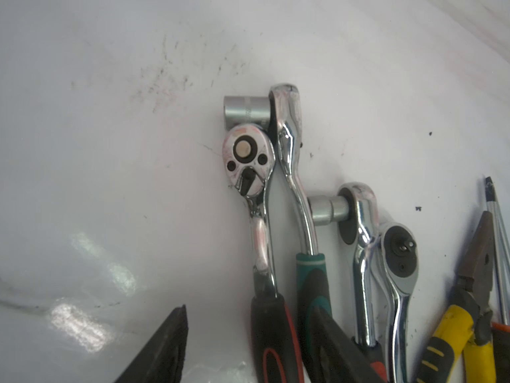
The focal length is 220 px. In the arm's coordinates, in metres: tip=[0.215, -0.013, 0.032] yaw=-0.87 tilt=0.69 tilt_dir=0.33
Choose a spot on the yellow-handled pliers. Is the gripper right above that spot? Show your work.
Yellow-handled pliers: pixel (464, 330)
Where the gripper would land: (233, 304)
Gap right in the picture ~ 0.150 m
Gap up in the picture ~ -0.023 m
Picture right, in the arm's axes = (cos(yaw), sin(yaw)) = (cos(-0.87), sin(-0.87)) = (0.645, -0.764)
Picture up, in the arm's axes = (-sin(yaw), cos(yaw)) = (0.764, 0.645)
Move = gap right * picture right + gap up * picture up = 0.150 * (0.645, -0.764) + (-0.023) * (0.764, 0.645) = (0.079, -0.129) m
New position = tip + move = (0.215, -0.013) + (0.079, -0.129) = (0.294, -0.142) m
Length of the move = sqrt(0.079**2 + (-0.129)**2) = 0.151 m
Lined up (within 0.02 m)? 0.151 >= 0.02, so no
